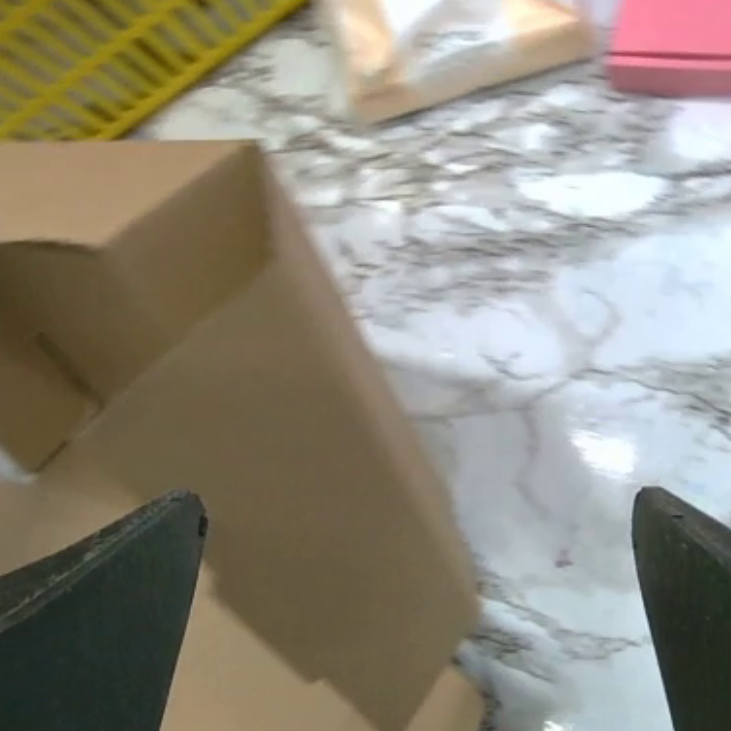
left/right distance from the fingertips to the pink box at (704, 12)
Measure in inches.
right by 5.2
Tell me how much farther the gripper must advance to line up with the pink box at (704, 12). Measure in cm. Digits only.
29.5
